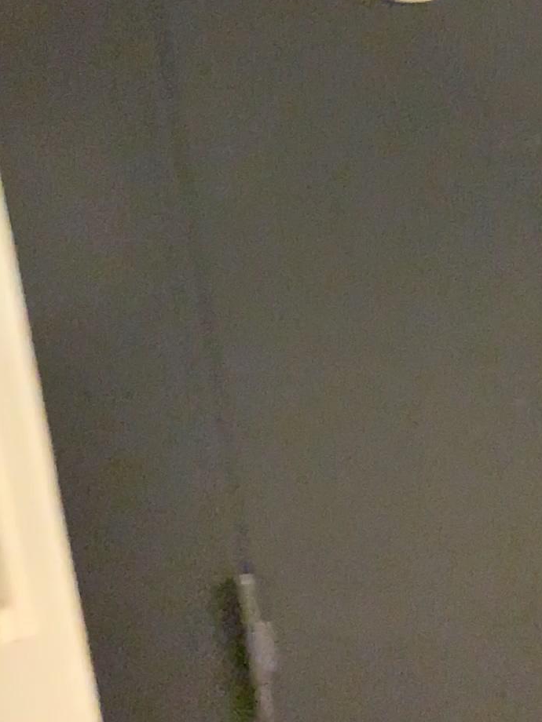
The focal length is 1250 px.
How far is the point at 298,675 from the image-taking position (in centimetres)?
242

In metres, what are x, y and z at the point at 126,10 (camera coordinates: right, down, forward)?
(-0.24, -0.59, 2.08)

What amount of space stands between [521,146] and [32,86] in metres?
0.86

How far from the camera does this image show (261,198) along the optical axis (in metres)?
2.12

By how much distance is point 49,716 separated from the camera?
2.63 meters

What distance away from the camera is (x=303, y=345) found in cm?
218

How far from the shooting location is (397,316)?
2114mm

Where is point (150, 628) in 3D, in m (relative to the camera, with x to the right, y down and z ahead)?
(-0.23, 0.51, 2.48)

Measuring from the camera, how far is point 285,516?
231 cm

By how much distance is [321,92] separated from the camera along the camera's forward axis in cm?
203

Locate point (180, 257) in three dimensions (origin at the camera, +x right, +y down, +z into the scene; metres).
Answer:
(-0.16, -0.18, 2.20)

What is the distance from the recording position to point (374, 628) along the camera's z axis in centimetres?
233

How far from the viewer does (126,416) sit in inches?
92.2
